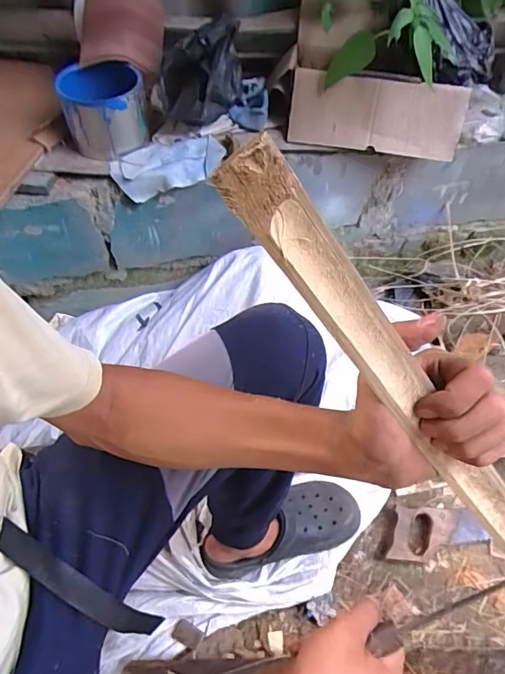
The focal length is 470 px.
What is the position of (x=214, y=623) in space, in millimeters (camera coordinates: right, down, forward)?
(-64, 481, 786)

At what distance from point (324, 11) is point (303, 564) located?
105.5 cm

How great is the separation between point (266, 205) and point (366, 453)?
6.92 inches

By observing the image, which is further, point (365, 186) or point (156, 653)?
point (365, 186)

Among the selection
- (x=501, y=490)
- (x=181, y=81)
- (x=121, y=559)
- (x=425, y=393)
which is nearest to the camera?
(x=425, y=393)

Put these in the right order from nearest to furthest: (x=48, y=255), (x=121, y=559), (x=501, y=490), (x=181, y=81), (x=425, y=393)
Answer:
(x=425, y=393) → (x=501, y=490) → (x=121, y=559) → (x=181, y=81) → (x=48, y=255)

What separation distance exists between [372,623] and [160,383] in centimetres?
26.1

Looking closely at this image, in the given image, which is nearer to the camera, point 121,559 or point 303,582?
point 121,559

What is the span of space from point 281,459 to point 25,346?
0.207m

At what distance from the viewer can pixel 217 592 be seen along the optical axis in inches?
30.45

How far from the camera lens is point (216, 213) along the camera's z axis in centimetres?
94.7

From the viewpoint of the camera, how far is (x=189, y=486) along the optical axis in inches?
18.90

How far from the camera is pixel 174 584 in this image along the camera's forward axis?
31.58 inches

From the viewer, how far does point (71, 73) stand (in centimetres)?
87.2

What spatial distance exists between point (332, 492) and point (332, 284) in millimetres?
672

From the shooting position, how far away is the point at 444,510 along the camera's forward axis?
2.847ft

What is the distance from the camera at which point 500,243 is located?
1138 mm

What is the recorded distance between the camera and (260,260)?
0.970 m

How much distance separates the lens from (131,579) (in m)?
0.463

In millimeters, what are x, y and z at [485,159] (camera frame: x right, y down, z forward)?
(500, -380, 1004)

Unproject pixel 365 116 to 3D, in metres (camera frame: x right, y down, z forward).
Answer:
(0.220, -0.429, 0.908)

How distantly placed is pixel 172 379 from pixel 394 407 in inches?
7.98
